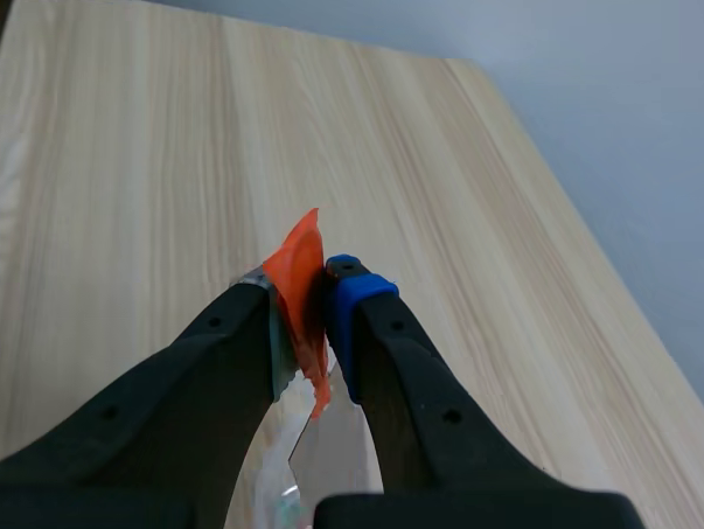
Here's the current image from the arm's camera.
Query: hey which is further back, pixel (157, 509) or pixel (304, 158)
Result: pixel (304, 158)
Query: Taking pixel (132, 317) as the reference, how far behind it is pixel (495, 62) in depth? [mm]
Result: 360
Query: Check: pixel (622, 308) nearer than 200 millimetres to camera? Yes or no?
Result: no
